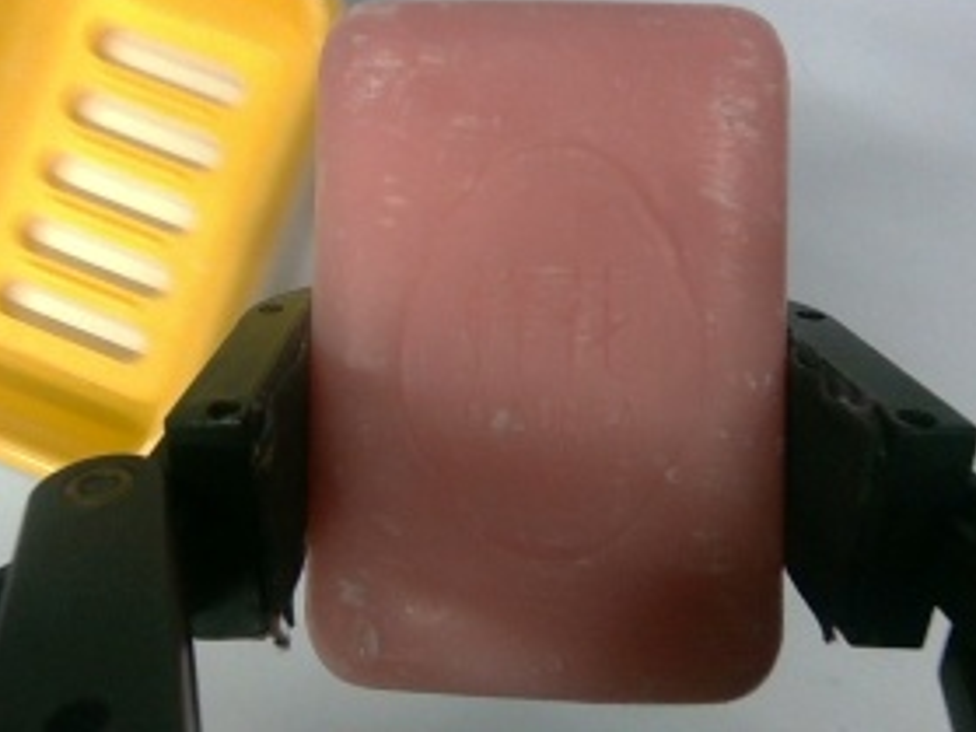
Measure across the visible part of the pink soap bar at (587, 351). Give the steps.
Actual size ~ 4.5 cm
Edges: (311, 349), (780, 353)
Size in the image = sqrt((780 - 311)**2 + (353 - 349)**2) = 469 px
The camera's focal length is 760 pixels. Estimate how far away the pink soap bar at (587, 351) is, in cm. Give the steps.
Depth = focal length * actual size / size in the image = 760 * 4.5 / 469 = 7.3 cm
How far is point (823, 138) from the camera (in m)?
0.200
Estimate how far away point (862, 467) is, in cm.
6.6
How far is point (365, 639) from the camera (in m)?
0.073
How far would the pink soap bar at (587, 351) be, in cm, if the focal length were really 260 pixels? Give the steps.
Depth = focal length * actual size / size in the image = 260 * 4.5 / 469 = 2.5 cm
